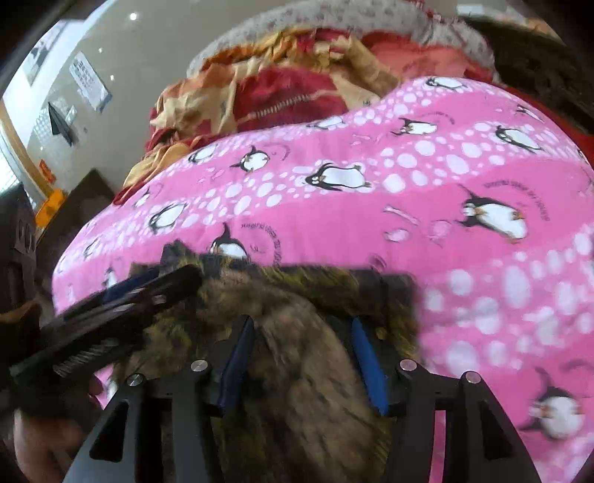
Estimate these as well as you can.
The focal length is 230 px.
Prompt: I need the actual distance from the point at (270, 337) to the pink blanket @ (408, 208), not the on-screen one. (in centimetres) Leave out the unit.
Response: 11.5

Prompt: I need the actual distance from the point at (126, 127) to the point at (143, 253), not the on-screen one. (in centimetres) Leave out the unit.
Response: 139.7

Prompt: I need the actual distance from the point at (369, 359) to the point at (224, 301), not the on-screen one. (in centimetres) Leave out the unit.
Response: 8.5

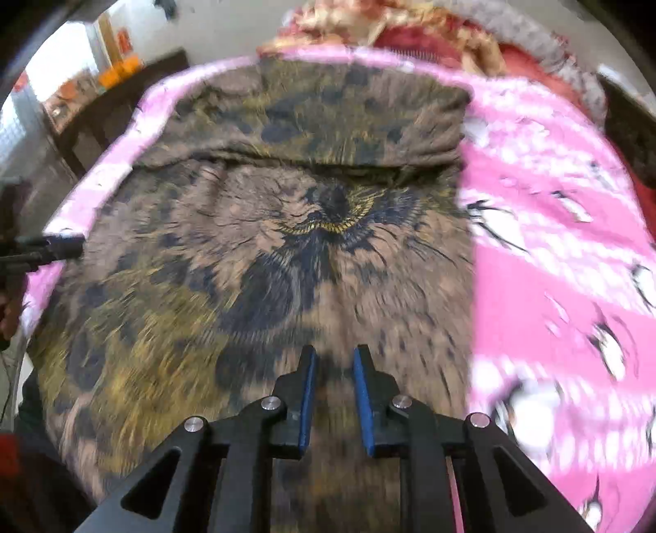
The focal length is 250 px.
Prompt: I need the actual distance from the point at (504, 399) to the point at (454, 199), not the on-screen one. (in centimetres) Leave out the unit.
Response: 14.0

Prompt: I need the actual distance from the point at (153, 239) to the point at (235, 124), not the on-screen one. (in centimetres) Leave out the unit.
Response: 16.8

Prompt: I need the actual distance from the point at (458, 345) to the point at (395, 343), not the on-screen one. (in centimetres) Leave out the unit.
Response: 3.3

